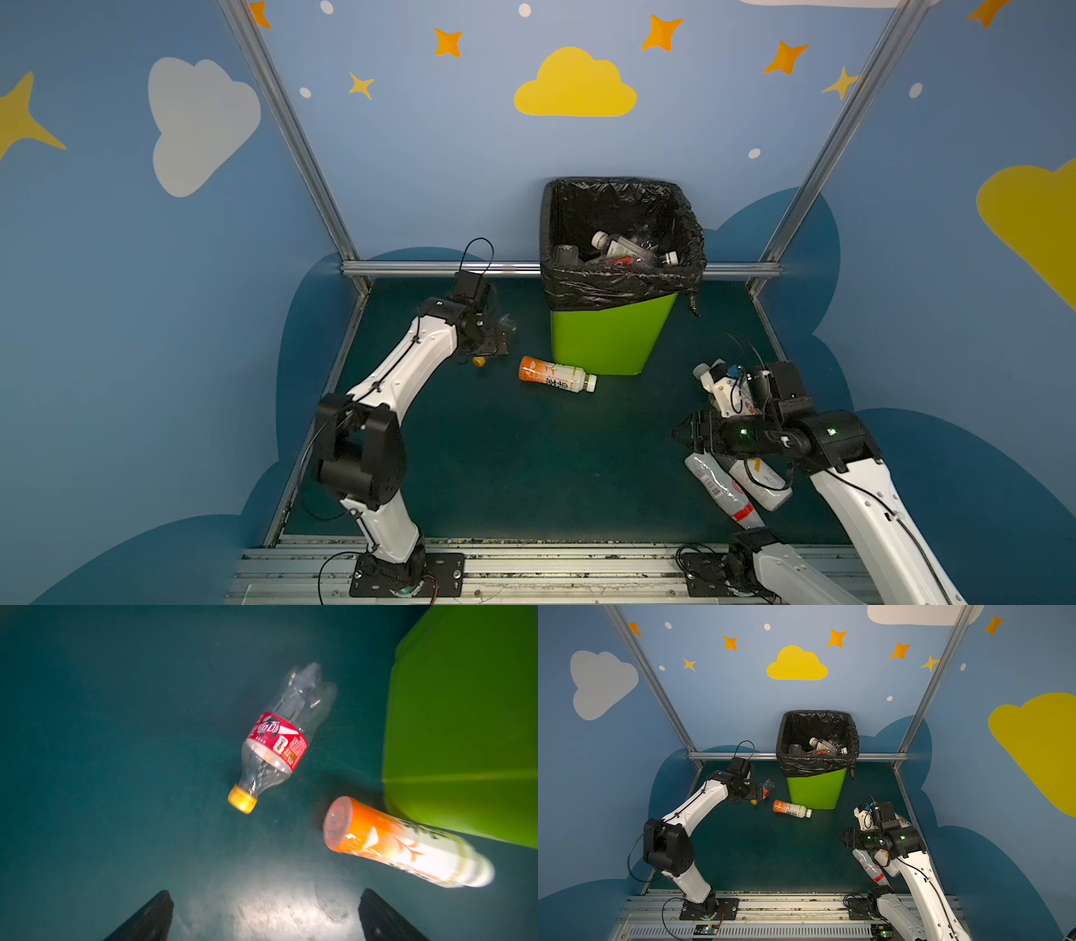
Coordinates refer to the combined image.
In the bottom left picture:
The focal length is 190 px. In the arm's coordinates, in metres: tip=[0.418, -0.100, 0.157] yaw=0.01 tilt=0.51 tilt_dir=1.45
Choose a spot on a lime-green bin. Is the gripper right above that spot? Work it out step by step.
Lime-green bin: at (459, 721)
Spot straight below the gripper: (255, 835)
Gap right in the image: about 0.168 m
Gap up in the image: about 0.104 m
Image right, in the arm's axes = (cos(yaw), sin(yaw)) = (cos(0.01), sin(0.01)) = (1.000, 0.010)
Image up, in the arm's axes = (-sin(yaw), cos(yaw)) = (-0.010, 1.000)
Move = gap right * image right + gap up * image up = 0.168 * (1.000, 0.010) + 0.104 * (-0.010, 1.000) = (0.167, 0.106) m
Target = tip + move = (0.418, -0.100) + (0.167, 0.106) = (0.585, 0.006) m
Distance to move = sqrt(0.167^2 + 0.106^2) = 0.198 m
Lined up (within 0.02 m)? 0.198 >= 0.02, so no
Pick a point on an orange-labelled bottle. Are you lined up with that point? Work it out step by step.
Orange-labelled bottle: at (407, 846)
Spot straight below the gripper: (255, 835)
Gap right in the image: about 0.160 m
Gap up in the image: about -0.004 m
Image right, in the arm's axes = (cos(yaw), sin(yaw)) = (cos(0.01), sin(0.01)) = (1.000, 0.010)
Image up, in the arm's axes = (-sin(yaw), cos(yaw)) = (-0.010, 1.000)
Move = gap right * image right + gap up * image up = 0.160 * (1.000, 0.010) + (-0.004) * (-0.010, 1.000) = (0.160, -0.002) m
Target = tip + move = (0.418, -0.100) + (0.160, -0.002) = (0.578, -0.102) m
Distance to move = sqrt(0.160^2 + (-0.002)^2) = 0.160 m
Lined up (within 0.02 m)? 0.160 >= 0.02, so no
